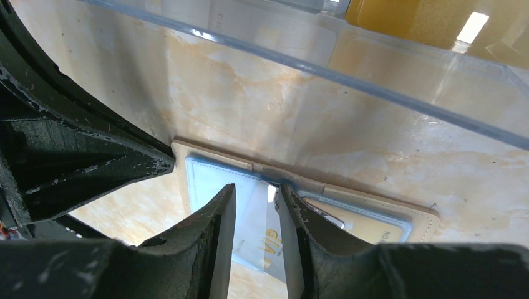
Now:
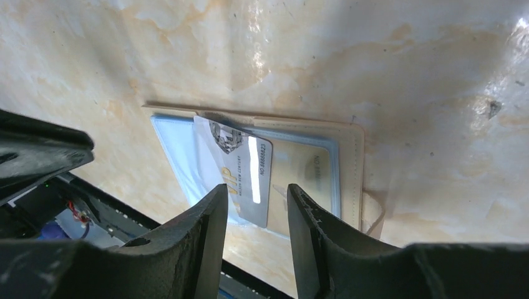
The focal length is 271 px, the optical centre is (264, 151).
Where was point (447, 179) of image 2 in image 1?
hidden
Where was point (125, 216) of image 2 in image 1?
[78, 235]
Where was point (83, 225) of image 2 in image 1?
[3, 237]
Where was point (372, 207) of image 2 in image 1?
hidden
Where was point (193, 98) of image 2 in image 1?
[249, 149]
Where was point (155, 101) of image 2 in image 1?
[190, 139]
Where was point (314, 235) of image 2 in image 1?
on the gripper
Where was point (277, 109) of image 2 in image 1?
[352, 181]
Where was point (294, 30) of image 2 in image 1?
[407, 123]
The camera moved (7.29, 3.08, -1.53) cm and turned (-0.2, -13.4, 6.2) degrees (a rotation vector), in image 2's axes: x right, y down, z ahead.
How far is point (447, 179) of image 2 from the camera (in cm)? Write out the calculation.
Same point in image 1: hidden, so can't triangulate
Estimated depth ≈ 11.8 cm
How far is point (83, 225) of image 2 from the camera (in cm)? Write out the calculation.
Same point in image 1: (3, 237)
Lens distortion: small
Without the rotation = (3, 237) rotated by (0.2, 13.4, -6.2) degrees = (113, 242)
Parallax in x = 113 − 83 = 30 px
Pixels from centre = 113 − 264 = -151 px
Depth = (focal length × move right − pixels from centre × move ahead) / parallax = (271 × 7.29 − (-151) × (-1.53)) / 30 = (1975.59 − 231.03) / 30 = 1744.56 / 30 = 58.2 cm
